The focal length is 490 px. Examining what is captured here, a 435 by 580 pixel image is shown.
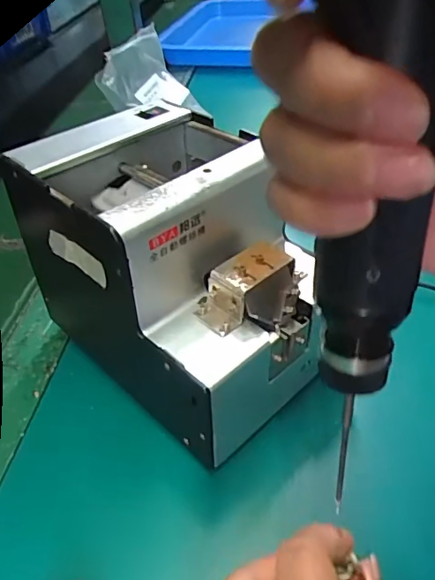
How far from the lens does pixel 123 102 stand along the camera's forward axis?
0.555m

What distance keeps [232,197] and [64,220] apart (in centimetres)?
9.3

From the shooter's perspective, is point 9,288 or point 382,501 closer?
point 382,501

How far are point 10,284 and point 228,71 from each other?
1.803ft

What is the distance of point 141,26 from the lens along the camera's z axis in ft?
1.950

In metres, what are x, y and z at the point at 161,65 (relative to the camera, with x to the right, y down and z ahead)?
(-0.071, -0.286, 0.624)

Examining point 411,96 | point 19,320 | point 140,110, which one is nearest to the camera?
point 411,96

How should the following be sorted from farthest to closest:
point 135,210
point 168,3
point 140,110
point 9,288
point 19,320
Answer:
1. point 168,3
2. point 9,288
3. point 19,320
4. point 140,110
5. point 135,210

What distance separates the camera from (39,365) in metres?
0.363

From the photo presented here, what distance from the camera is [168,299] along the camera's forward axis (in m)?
0.290

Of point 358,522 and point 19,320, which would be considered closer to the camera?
point 358,522

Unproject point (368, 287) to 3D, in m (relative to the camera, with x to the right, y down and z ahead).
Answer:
(0.045, -0.001, 0.149)

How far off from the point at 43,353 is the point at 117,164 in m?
0.155

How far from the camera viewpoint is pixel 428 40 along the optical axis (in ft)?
0.391

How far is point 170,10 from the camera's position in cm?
136.9

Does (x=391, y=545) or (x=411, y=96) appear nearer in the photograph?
(x=411, y=96)

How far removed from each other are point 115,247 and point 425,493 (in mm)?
217

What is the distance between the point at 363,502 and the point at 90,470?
175mm

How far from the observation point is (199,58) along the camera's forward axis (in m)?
0.856

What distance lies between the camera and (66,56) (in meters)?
1.217

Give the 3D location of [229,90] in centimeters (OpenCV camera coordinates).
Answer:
(2.2, -35.6, 87.4)

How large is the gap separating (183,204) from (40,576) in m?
0.230

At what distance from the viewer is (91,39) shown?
3.846ft
